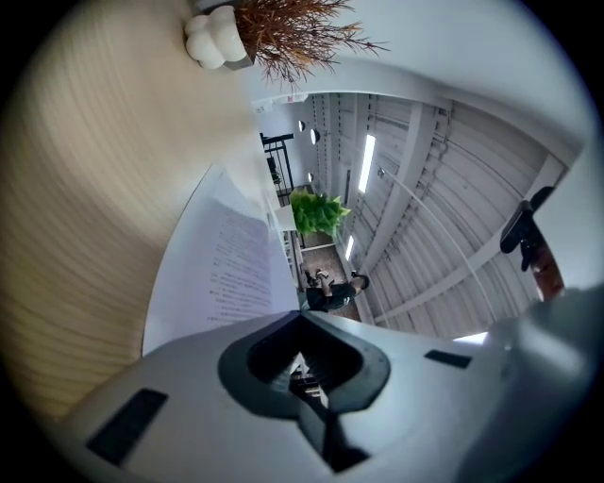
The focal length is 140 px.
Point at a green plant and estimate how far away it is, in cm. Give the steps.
Pixel: (315, 211)
Edges: (291, 208), (340, 220)
Size in pixels = sqrt((340 - 291)**2 + (220 - 208)**2) = 50 px
Actual size ~ 18.8 cm
Depth = focal length * actual size / size in pixels = 140 * 18.8 / 50 = 52.6 cm
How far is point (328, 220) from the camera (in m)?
0.51
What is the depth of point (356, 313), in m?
4.12
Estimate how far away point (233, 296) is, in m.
0.15
